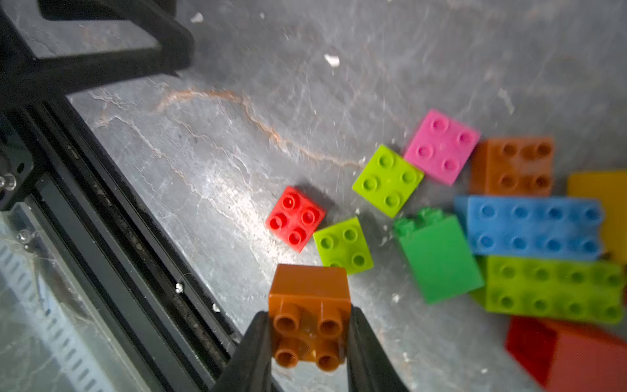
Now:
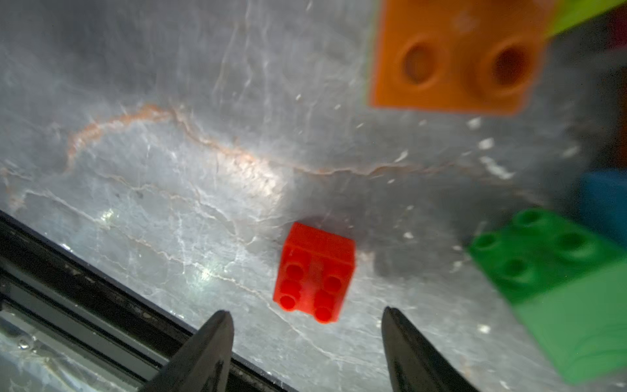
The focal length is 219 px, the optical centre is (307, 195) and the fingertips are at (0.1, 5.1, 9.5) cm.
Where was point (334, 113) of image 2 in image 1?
[331, 126]
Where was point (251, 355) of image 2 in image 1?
[219, 292]
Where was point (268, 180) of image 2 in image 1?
[283, 153]
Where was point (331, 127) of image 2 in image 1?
[328, 133]
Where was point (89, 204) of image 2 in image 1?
[156, 137]
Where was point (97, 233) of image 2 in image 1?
[148, 158]
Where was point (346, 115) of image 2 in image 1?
[338, 129]
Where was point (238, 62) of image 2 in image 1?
[289, 85]
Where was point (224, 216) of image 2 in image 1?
[246, 169]
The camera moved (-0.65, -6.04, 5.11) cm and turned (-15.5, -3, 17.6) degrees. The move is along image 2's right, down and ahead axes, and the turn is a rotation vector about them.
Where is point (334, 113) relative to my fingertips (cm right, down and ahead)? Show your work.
Same point in image 1: (331, 126)
Lens distortion: small
With the camera's turn undone = (331, 126) rotated by (15.5, 3, -17.6) degrees = (312, 46)
Parallax in y = 46 - 113 = -67 px
Pixels from centre = 46 - 195 = -149 px
Depth = (focal length · move down - pixels from centre · move ahead) / parallax = (219 · (-6.04) - (-149) · 5.11) / (-67) = (-1322.76 - (-761.39)) / (-67) = -561.37 / (-67) = 8.4 cm
Right of the camera ≈ 1.0 cm
Down from the camera ≈ -2.9 cm
From the fingertips = (right, down, depth) - fingertips = (1.0, -2.9, 8.4) - (0.1, 5.1, 9.5) = (0.9, -8.0, -1.1) cm
Between the fingers? no
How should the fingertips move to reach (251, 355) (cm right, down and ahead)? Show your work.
Same point in image 1: (219, 292)
Lens distortion: small
With the camera's turn undone = (219, 292) rotated by (15.5, 3, -17.6) degrees = (260, 245)
Parallax in y = 245 - 355 = -110 px
Pixels from centre = 245 - 195 = 50 px
Depth = (focal length · move down - pixels from centre · move ahead) / parallax = (219 · (-6.04) - 50 · 5.11) / (-110) = (-1322.76 - 255.5) / (-110) = -1578.26 / (-110) = 14.3 cm
Right of the camera ≈ -3.7 cm
Down from the camera ≈ 9.7 cm
From the fingertips = (right, down, depth) - fingertips = (-3.7, 9.7, 14.3) - (0.1, 5.1, 9.5) = (-3.8, 4.6, 4.8) cm
Between the fingers? no
